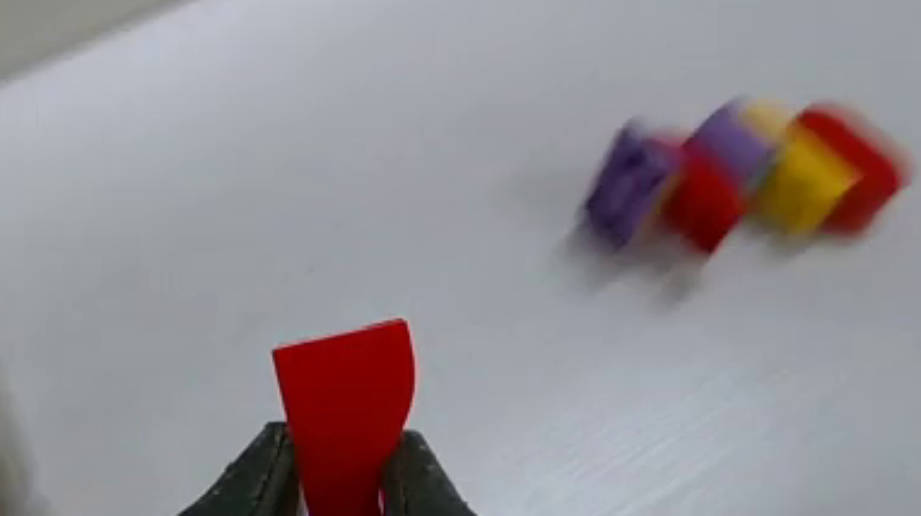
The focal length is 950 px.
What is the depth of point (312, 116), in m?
0.522
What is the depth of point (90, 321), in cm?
46.8
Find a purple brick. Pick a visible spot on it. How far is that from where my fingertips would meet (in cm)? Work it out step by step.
Where the fingertips would meet: pixel (341, 447), depth ≈ 14.9 cm
Purple brick: pixel (637, 174), depth ≈ 43.0 cm
Ahead = object depth - fingertip depth = 43.0 - 14.9 = 28.1 cm
Right of the fingertips ≈ 12.4 cm
Down from the fingertips ≈ -9.3 cm
Distance = √(ahead² + right² + down²) = √(28.1² + 12.4² + (-9.3)²) = 32.1 cm
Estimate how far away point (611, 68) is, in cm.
53.6
